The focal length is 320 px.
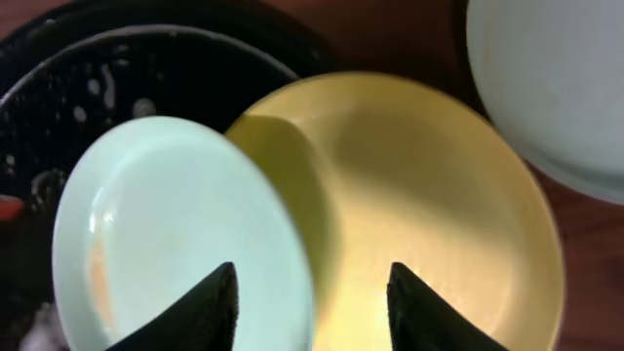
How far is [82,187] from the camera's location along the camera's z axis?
200mm

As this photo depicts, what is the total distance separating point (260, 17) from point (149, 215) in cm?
14.4

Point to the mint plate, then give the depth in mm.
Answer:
(176, 234), 198 mm

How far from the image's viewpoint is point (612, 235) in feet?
0.565

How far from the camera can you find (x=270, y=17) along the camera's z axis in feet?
0.644

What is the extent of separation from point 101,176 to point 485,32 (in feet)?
0.805

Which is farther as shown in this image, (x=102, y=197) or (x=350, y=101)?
(x=102, y=197)

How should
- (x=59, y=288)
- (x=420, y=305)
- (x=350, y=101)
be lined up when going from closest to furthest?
(x=420, y=305) → (x=350, y=101) → (x=59, y=288)

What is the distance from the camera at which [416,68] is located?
0.614ft

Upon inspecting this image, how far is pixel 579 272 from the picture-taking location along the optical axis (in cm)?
17.6

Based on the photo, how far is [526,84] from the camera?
0.173 meters

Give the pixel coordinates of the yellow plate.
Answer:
(419, 196)

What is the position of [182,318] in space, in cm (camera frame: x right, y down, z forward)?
(-2.5, 2.8, 6.2)

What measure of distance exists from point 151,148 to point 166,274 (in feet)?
0.265

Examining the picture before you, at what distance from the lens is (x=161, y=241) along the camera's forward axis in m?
0.201

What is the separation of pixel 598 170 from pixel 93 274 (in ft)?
1.005

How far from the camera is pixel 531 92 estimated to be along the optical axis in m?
0.173

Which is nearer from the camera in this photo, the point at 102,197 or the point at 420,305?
the point at 420,305

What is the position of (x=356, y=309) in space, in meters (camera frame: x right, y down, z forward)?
(0.028, 0.082, 0.190)
